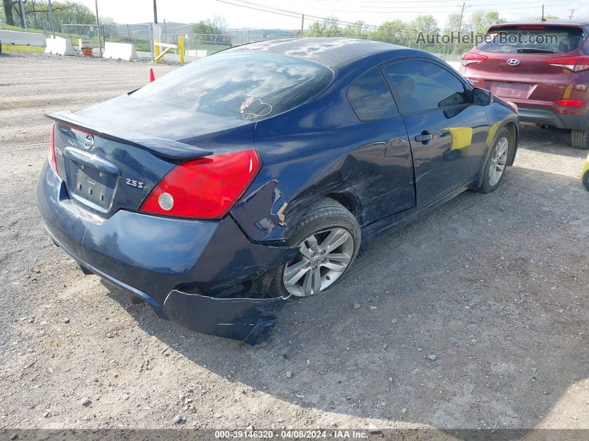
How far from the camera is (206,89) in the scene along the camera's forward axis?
312cm

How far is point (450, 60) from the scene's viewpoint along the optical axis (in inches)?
1025

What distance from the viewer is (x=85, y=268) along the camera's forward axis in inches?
105

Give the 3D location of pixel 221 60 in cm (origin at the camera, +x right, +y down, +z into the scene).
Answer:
(-57, -124, 356)

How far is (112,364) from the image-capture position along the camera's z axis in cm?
257

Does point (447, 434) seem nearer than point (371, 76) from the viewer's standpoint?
Yes

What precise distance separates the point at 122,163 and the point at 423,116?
7.65ft

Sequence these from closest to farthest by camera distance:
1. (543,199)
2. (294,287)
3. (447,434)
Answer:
(447,434), (294,287), (543,199)

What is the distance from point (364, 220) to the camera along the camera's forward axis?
10.8 ft

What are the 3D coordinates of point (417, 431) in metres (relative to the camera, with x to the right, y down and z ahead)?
(0.60, 1.02, 2.22)

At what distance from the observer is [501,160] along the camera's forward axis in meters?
5.25

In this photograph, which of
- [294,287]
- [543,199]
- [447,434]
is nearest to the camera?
[447,434]

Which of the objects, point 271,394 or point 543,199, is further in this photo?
point 543,199

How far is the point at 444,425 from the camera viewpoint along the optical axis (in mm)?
2256

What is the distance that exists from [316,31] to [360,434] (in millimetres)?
44277

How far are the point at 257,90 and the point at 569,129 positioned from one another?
20.1ft

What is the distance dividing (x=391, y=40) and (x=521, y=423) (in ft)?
97.7

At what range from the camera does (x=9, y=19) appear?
4956 cm

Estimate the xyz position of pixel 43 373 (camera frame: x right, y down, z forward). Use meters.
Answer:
(-1.36, 0.83, 2.48)

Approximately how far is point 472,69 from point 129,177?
6.50m

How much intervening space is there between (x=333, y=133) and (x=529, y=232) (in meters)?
2.55

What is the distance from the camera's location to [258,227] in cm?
242

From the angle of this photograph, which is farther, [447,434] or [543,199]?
[543,199]
